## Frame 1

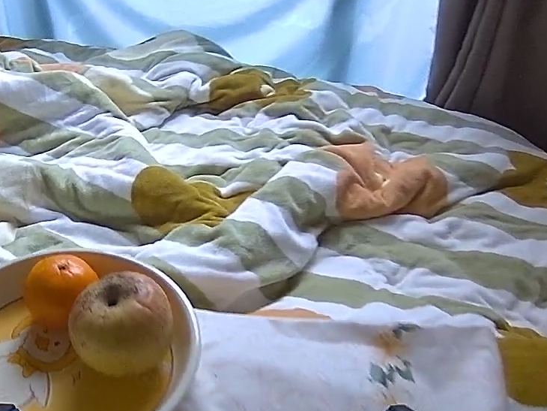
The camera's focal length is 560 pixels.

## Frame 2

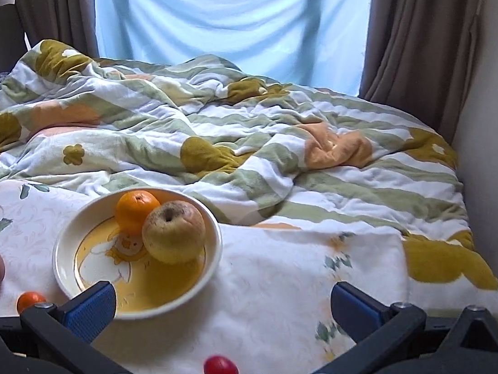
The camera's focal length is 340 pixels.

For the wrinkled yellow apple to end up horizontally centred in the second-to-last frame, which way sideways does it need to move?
right

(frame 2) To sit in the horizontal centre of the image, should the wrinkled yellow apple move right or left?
right

